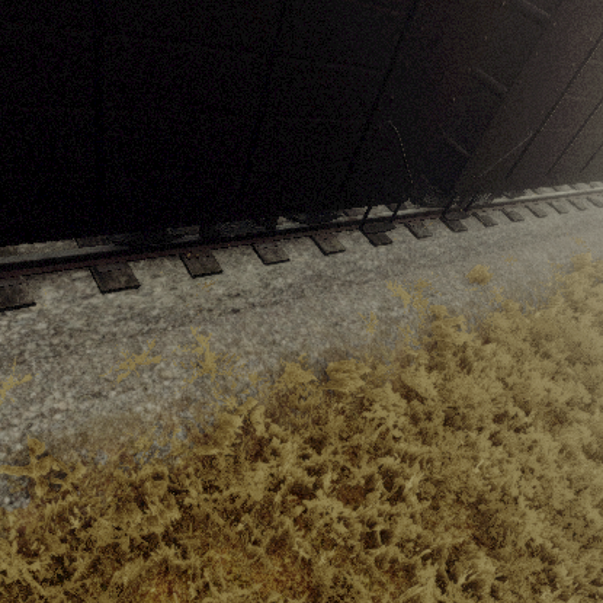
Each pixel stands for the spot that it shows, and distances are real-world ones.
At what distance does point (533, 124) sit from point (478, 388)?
400 centimetres

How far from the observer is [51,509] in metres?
4.03

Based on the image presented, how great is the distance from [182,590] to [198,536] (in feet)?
1.42

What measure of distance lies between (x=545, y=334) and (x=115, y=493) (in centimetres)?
691

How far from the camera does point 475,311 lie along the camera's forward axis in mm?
7624

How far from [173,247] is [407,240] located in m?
3.99

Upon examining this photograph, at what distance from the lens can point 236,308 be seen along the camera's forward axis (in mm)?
5891

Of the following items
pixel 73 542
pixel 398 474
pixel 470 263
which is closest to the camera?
pixel 73 542

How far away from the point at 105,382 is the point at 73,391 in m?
0.28

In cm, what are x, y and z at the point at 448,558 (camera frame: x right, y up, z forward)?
(163, -286, 492)

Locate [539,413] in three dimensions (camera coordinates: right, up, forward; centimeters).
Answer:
(343, -162, 637)

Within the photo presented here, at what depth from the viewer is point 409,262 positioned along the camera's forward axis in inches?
302

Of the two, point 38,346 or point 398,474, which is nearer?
point 38,346

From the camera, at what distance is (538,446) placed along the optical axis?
5.81 m

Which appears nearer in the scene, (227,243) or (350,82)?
(350,82)

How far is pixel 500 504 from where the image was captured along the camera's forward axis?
16.4 feet

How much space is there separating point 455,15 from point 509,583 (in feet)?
19.0

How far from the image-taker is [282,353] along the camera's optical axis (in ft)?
18.5

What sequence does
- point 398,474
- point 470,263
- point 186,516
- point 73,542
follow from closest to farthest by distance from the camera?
1. point 73,542
2. point 186,516
3. point 398,474
4. point 470,263

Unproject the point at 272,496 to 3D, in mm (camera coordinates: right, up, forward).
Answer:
(-302, -2086, 4900)

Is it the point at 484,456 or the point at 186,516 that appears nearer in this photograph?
the point at 186,516

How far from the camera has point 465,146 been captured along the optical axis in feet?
21.7

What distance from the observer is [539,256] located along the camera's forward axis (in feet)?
30.9
